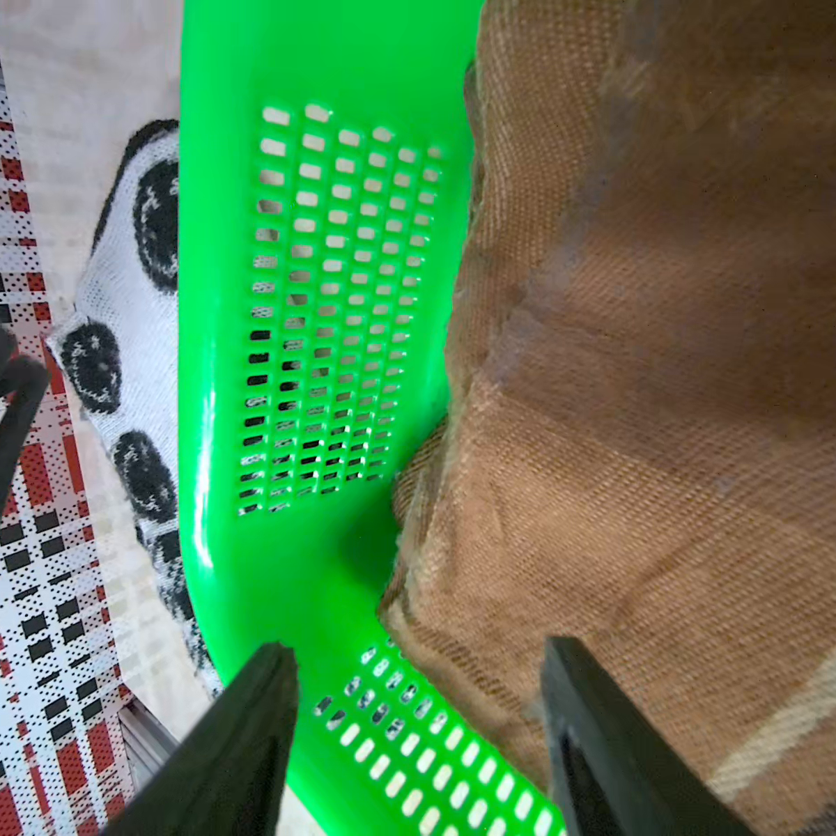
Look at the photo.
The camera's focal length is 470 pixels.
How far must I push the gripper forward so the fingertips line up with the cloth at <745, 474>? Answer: Moving straight along its axis, the tool tip reaches the level of the cloth at <745, 474> after 31 millimeters.
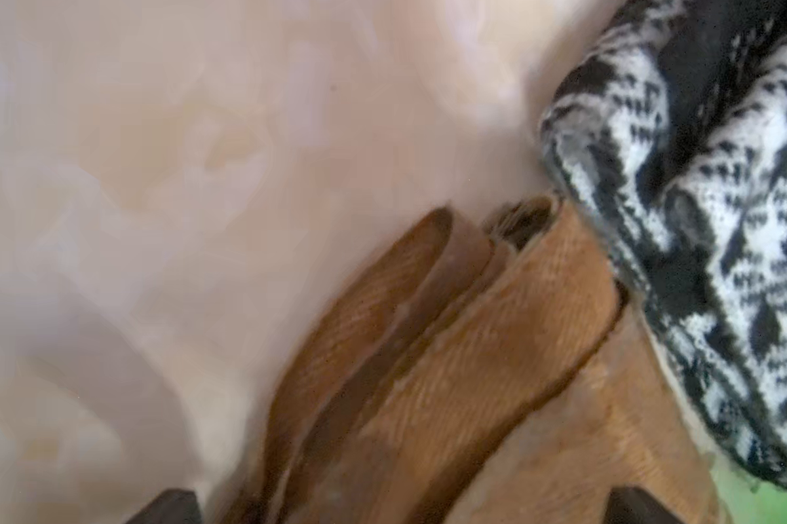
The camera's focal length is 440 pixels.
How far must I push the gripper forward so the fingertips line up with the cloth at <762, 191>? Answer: Moving straight along its axis, the tool tip reaches the level of the cloth at <762, 191> after 82 millimeters.
